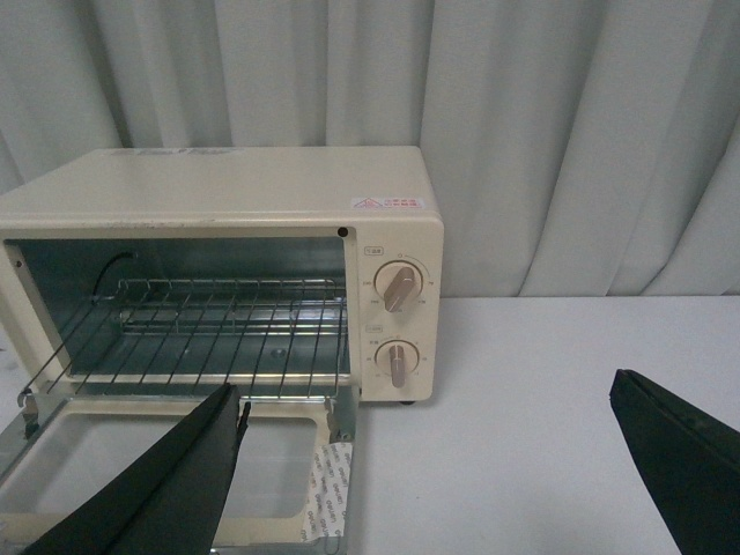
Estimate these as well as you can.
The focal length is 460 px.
**what depth is the spot at pixel (398,375) at
(in mm) Return JSON.**
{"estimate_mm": 388}

**what depth is the spot at pixel (517,518) at
(in mm) Return JSON.**
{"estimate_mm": 351}

**what depth is the spot at pixel (368,391) at
(in mm) Return JSON.**
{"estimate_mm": 412}

**what depth is the spot at pixel (515,507) at
(in mm) Return JSON.**
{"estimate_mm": 359}

**what depth is the spot at pixel (541,135) at
(in mm) Return JSON.**
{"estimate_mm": 499}

**what depth is the spot at pixel (448,116) at
(in mm) Return JSON.**
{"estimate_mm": 475}

**Please report the distance between the lens and the spot at pixel (58,287). (in mm) Return JSON.**
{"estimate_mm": 398}

**Roughly how far is the spot at pixel (58,287) from the spot at pixel (541,135) in the actual scene? (in mm) Return JSON.**
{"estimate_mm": 498}

